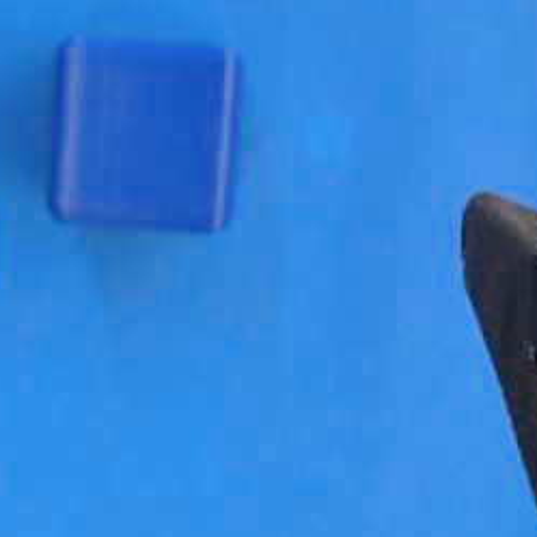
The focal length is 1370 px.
the blue block at (143, 132) grasp width - 40 mm
depth to the blue block at (143, 132) - 298 mm
